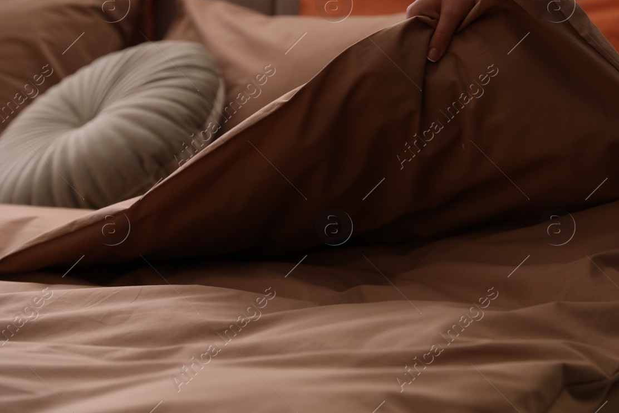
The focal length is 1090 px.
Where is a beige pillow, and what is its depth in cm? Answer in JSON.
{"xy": [265, 48], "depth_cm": 177.4}
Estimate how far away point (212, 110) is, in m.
1.646
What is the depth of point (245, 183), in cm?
107.5
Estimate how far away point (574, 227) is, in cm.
112.9
